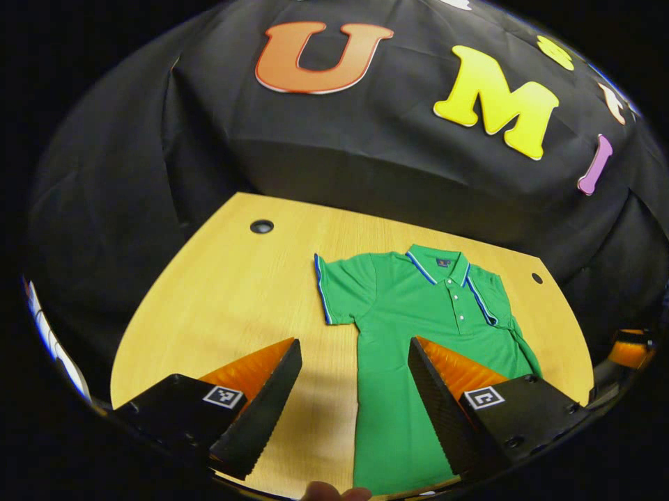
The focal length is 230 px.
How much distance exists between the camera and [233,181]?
1.842 ft

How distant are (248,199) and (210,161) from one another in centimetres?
17.4

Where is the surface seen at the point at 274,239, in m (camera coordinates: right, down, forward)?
(-0.127, -0.026, 0.460)

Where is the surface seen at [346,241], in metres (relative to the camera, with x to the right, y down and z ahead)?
(0.027, -0.024, 0.497)

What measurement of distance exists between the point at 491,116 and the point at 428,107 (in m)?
0.166

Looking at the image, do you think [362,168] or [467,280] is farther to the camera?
[362,168]

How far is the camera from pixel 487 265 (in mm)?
504

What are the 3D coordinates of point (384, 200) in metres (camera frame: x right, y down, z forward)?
(0.127, -0.148, 0.557)

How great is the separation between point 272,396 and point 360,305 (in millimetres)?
276

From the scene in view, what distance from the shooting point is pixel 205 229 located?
444mm

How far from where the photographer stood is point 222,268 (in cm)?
36.8

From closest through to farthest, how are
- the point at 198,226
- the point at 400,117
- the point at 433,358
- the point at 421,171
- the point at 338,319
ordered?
the point at 433,358
the point at 338,319
the point at 400,117
the point at 421,171
the point at 198,226

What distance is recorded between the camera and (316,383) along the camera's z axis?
9.21 inches

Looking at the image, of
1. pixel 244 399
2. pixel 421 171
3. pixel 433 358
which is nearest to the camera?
pixel 244 399

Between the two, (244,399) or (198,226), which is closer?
(244,399)

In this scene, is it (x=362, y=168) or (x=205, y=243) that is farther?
(x=362, y=168)

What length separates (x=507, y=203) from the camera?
482 millimetres

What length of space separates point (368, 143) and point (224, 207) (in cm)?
40.4

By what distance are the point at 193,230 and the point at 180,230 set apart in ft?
0.216

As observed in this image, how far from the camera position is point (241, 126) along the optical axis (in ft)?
1.416

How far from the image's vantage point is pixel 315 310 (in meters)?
0.332

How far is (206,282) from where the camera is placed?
0.334 meters

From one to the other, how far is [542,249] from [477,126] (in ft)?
1.990
